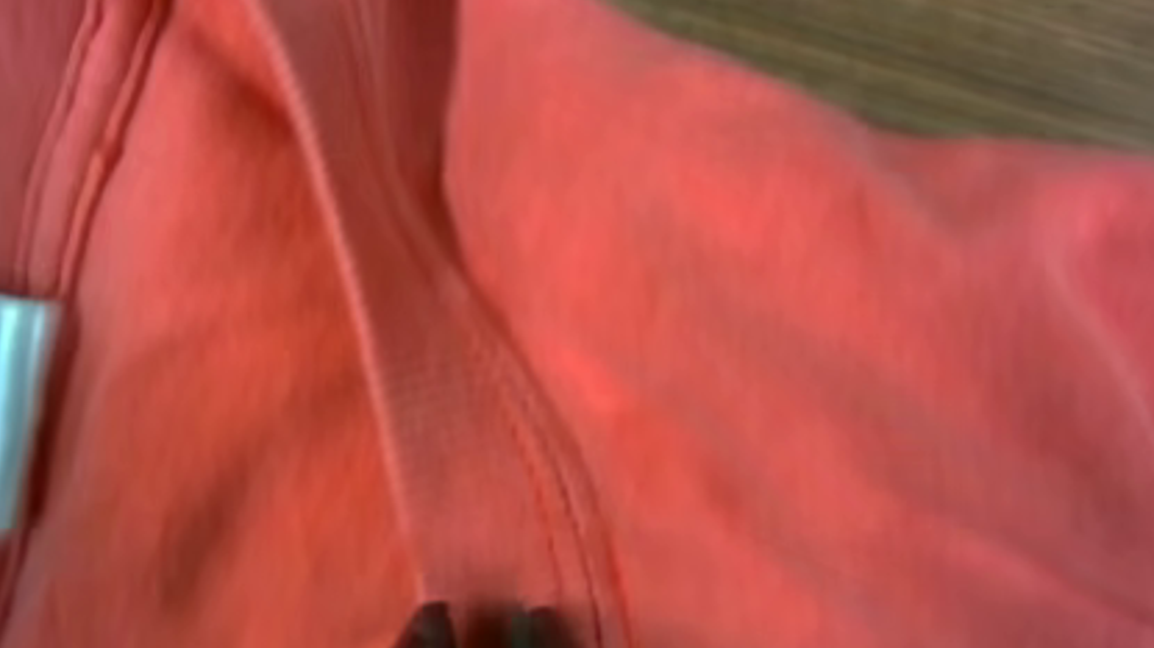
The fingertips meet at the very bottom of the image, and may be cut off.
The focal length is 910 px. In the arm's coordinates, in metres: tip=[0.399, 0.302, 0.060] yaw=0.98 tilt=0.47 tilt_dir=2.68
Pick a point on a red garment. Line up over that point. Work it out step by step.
Red garment: at (724, 371)
Going straight down, the gripper lands at: (527, 528)
Error right in the image ~ 0.032 m
Error up in the image ~ 0.028 m
Image right, in the arm's axes = (cos(yaw), sin(yaw)) = (cos(0.98), sin(0.98)) = (0.557, 0.830)
Image up, in the arm's axes = (-sin(yaw), cos(yaw)) = (-0.830, 0.557)
Move = error right * image right + error up * image up = 0.032 * (0.557, 0.830) + 0.028 * (-0.830, 0.557) = (-0.005, 0.042) m
New position = tip + move = (0.399, 0.302) + (-0.005, 0.042) = (0.394, 0.344) m
Length of the move = sqrt((-0.005)**2 + 0.042**2) = 0.042 m
Lined up before moving (within 0.02 m)? 0.042 >= 0.02, so no
